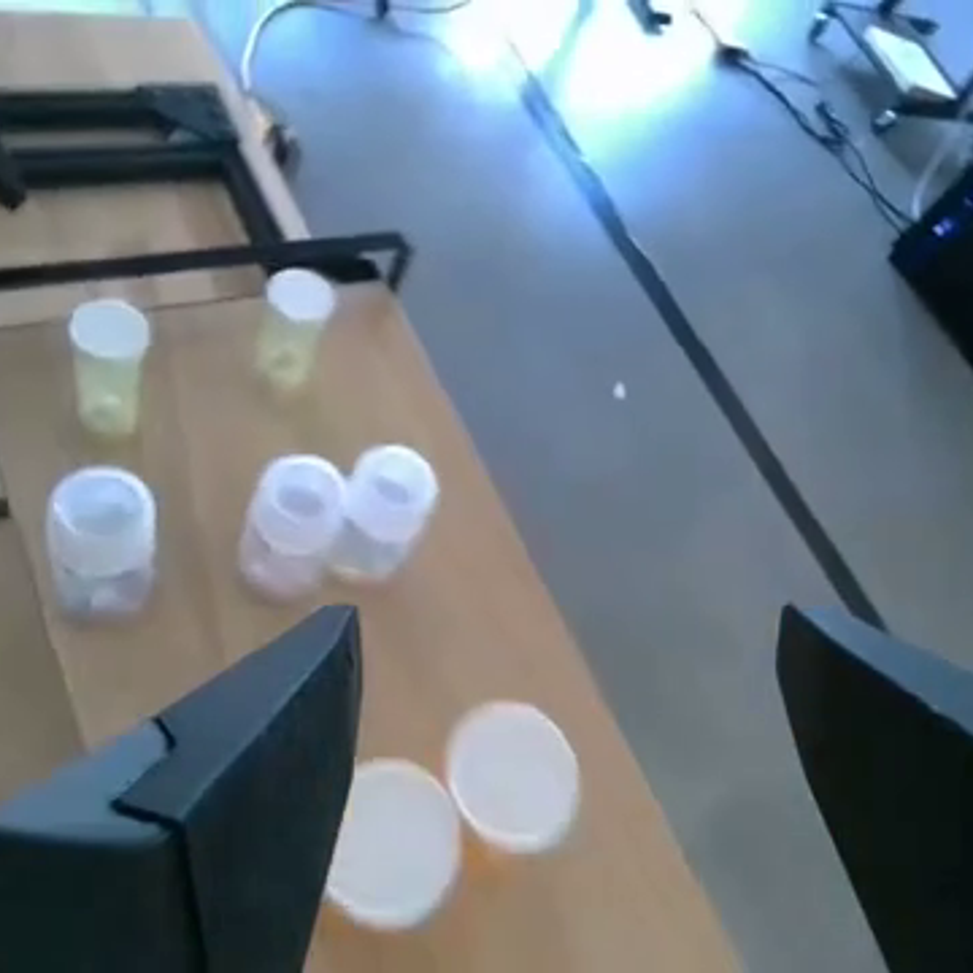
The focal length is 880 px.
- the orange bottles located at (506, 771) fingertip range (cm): 18.5
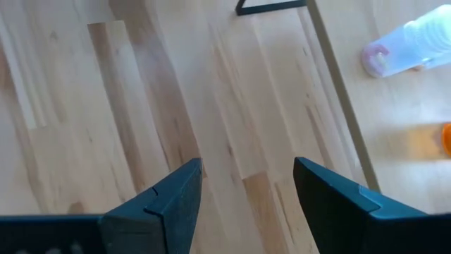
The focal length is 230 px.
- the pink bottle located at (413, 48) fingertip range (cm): 16.0
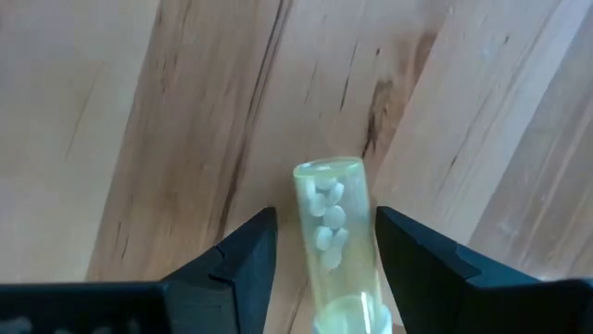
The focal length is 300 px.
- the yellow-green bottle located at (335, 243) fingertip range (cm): 1.0
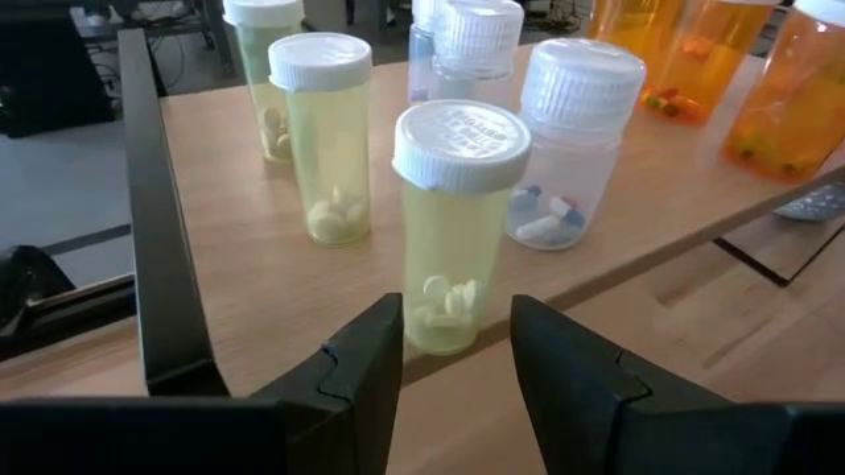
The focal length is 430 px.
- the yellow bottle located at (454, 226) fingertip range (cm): 2.8
